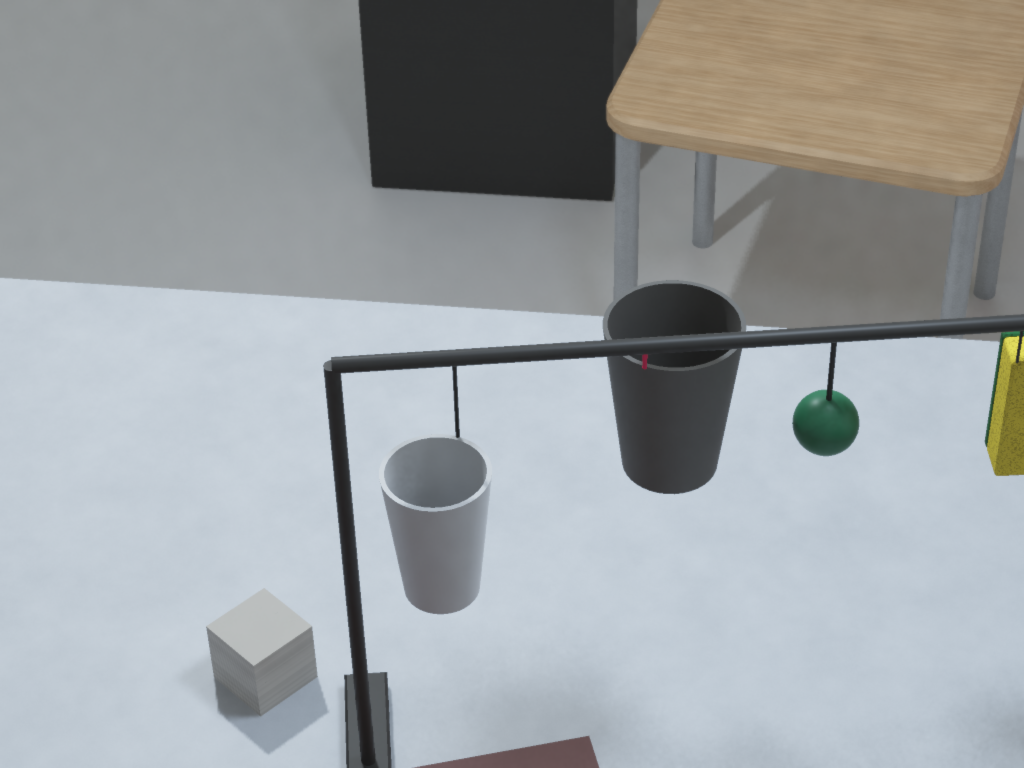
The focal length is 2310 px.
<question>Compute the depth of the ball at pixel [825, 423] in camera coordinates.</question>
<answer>1.36 m</answer>
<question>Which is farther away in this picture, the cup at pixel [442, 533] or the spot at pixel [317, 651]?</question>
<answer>the spot at pixel [317, 651]</answer>
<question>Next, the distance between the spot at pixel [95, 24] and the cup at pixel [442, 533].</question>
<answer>2.40 m</answer>
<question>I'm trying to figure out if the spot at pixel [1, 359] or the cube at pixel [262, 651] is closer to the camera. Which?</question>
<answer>the cube at pixel [262, 651]</answer>
